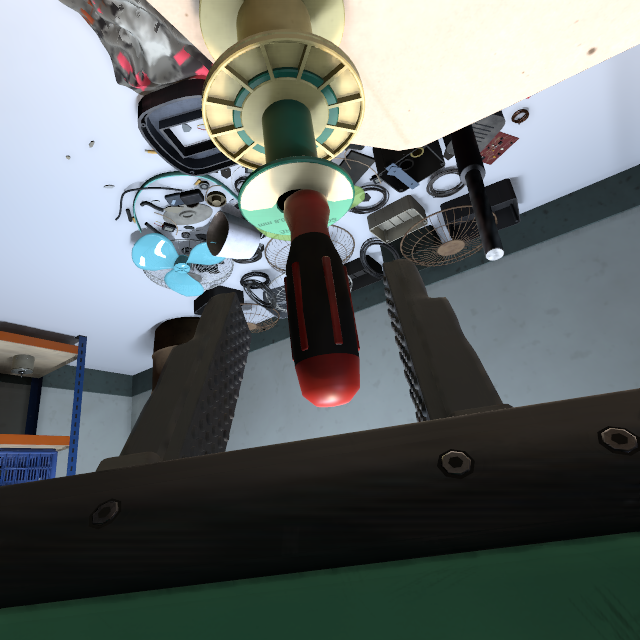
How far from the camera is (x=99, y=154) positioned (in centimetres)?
109.7

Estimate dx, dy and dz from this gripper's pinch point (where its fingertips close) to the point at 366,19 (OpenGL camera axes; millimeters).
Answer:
(27, 154, -77)

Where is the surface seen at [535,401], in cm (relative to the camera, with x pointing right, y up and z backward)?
(70.9, -26.8, -142.0)

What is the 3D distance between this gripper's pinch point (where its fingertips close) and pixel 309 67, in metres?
0.102

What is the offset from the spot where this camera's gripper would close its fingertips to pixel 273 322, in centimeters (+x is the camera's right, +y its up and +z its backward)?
(-22.0, -1.8, -190.9)

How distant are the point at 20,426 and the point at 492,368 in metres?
2.241

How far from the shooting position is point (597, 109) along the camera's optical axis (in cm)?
116.8

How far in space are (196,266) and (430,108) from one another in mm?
1431

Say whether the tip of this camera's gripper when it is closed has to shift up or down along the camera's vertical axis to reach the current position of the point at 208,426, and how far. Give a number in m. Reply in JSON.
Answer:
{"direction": "down", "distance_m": 0.033}

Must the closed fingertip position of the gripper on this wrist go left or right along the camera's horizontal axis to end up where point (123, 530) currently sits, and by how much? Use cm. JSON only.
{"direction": "left", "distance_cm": 2.5}

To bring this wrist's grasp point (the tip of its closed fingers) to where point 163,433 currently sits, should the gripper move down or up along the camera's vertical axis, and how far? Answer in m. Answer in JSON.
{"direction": "down", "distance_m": 0.031}

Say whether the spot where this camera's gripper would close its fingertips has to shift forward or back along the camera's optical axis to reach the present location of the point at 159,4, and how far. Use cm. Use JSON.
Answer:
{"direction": "forward", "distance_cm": 5.8}

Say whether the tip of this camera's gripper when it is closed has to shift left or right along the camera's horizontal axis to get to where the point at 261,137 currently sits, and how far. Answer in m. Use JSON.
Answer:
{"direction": "left", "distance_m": 0.026}

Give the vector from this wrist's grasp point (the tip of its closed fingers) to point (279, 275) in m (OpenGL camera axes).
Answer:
(-0.155, 0.166, -1.521)

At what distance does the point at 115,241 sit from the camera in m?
1.441

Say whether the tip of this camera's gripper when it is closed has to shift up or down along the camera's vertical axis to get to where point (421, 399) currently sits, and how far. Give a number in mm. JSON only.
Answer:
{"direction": "down", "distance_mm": 23}

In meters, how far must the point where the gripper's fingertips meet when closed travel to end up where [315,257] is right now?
0.017

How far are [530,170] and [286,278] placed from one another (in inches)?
57.52

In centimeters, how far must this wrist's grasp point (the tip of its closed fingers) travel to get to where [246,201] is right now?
5.6

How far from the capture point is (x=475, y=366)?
0.300 ft
